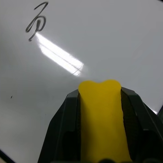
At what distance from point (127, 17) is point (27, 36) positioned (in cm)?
9.7

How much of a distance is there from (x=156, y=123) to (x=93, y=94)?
43mm

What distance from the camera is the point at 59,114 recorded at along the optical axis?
0.071 metres

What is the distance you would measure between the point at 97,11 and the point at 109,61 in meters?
0.051

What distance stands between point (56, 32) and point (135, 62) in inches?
3.07

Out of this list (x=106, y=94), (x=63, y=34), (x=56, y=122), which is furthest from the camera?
(x=63, y=34)

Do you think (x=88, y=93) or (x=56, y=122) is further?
(x=88, y=93)

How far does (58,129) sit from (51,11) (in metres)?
0.116

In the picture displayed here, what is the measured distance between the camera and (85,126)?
0.086m

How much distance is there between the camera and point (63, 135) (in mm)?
61

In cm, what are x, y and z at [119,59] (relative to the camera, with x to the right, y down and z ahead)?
(3.4, -2.0, 11.9)

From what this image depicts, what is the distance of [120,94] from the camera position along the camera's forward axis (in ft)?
0.302

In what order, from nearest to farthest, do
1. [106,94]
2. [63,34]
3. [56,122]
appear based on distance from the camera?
1. [56,122]
2. [106,94]
3. [63,34]

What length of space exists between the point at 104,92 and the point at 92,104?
0.012 meters

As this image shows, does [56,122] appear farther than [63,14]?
No

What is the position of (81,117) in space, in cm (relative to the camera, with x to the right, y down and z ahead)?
(0.0, 2.3, 8.7)

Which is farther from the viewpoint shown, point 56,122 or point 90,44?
point 90,44

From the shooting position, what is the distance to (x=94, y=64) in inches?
4.72

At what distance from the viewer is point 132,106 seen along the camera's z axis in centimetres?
7.1

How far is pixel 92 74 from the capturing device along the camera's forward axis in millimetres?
118

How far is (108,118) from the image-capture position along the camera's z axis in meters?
0.086

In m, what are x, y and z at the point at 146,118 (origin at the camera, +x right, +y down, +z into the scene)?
(0.032, 0.018, 0.064)

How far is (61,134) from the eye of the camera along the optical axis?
0.200 ft
